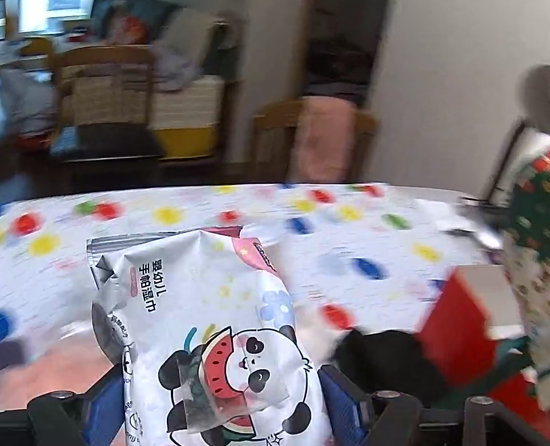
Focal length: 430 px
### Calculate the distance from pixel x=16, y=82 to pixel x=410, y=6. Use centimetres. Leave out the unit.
206.8

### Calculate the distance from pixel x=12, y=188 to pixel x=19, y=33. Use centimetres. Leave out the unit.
270.5

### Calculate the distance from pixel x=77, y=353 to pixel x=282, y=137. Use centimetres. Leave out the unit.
108.1

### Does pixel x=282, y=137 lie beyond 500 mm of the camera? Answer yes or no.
Yes.

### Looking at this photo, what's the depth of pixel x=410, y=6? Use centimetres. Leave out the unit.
111.1

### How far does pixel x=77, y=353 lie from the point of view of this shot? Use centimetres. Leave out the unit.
29.4

